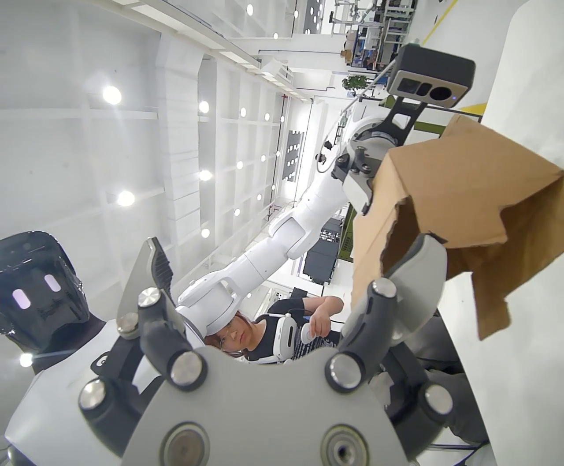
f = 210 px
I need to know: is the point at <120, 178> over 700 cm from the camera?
No.
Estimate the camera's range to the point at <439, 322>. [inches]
The depth is 23.7 in.
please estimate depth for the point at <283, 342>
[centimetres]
77.0 cm from the camera.
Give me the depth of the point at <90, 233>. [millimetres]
Approximately 3798 mm.
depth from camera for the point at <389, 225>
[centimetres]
Its depth is about 13.5 cm.
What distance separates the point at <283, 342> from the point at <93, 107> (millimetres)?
Best guess: 4689 mm.
